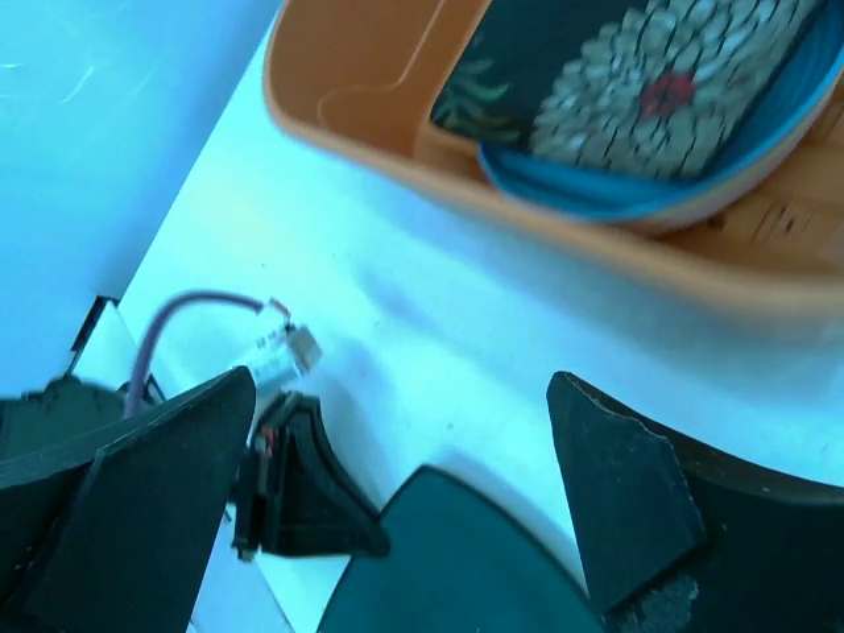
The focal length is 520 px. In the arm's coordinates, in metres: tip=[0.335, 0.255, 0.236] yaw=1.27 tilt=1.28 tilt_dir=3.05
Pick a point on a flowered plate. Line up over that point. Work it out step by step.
Flowered plate: pixel (633, 79)
Spot straight below the gripper: (608, 446)
Offset right in the image ≈ 0.059 m
Offset up in the image ≈ 0.175 m
Image right, in the arm's axes = (cos(yaw), sin(yaw)) = (cos(1.27), sin(1.27)) = (0.296, 0.955)
Image up, in the arm's axes = (-sin(yaw), cos(yaw)) = (-0.955, 0.296)
Move = offset right × image right + offset up × image up = 0.059 × (0.296, 0.955) + 0.175 × (-0.955, 0.296) = (-0.150, 0.108) m
Target = tip + move = (0.335, 0.255) + (-0.150, 0.108) = (0.185, 0.363) m
Distance to move = √((-0.150)² + 0.108²) = 0.185 m
Lined up before the move (within 0.02 m)? 0.185 ≥ 0.02, so no
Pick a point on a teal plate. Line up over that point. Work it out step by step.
Teal plate: pixel (435, 567)
Spot straight below the gripper: (608, 446)
Offset right in the image ≈ -0.120 m
Offset up in the image ≈ -0.076 m
Image right, in the arm's axes = (cos(yaw), sin(yaw)) = (cos(1.27), sin(1.27)) = (0.296, 0.955)
Image up, in the arm's axes = (-sin(yaw), cos(yaw)) = (-0.955, 0.296)
Move = offset right × image right + offset up × image up = -0.120 × (0.296, 0.955) + (-0.076) × (-0.955, 0.296) = (0.037, -0.137) m
Target = tip + move = (0.335, 0.255) + (0.037, -0.137) = (0.372, 0.118) m
Distance to move = √(0.037² + (-0.137)²) = 0.142 m
Lined up before the move (within 0.02 m)? 0.142 ≥ 0.02, so no
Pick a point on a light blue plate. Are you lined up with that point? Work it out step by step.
Light blue plate: pixel (620, 195)
Spot straight below the gripper: (608, 446)
Offset right in the image ≈ 0.043 m
Offset up in the image ≈ 0.114 m
Image right, in the arm's axes = (cos(yaw), sin(yaw)) = (cos(1.27), sin(1.27)) = (0.296, 0.955)
Image up, in the arm's axes = (-sin(yaw), cos(yaw)) = (-0.955, 0.296)
Move = offset right × image right + offset up × image up = 0.043 × (0.296, 0.955) + 0.114 × (-0.955, 0.296) = (-0.096, 0.075) m
Target = tip + move = (0.335, 0.255) + (-0.096, 0.075) = (0.239, 0.330) m
Distance to move = √((-0.096)² + 0.075²) = 0.122 m
Lined up (within 0.02 m)? 0.122 ≥ 0.02, so no
